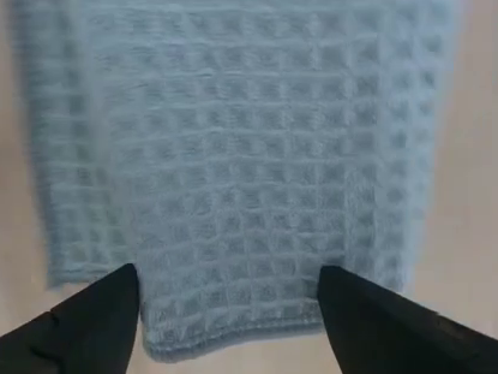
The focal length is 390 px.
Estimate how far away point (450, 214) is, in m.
0.12
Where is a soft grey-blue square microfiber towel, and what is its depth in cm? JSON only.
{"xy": [232, 108], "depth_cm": 10.0}
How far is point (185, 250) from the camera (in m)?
0.11
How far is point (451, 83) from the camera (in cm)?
10.3
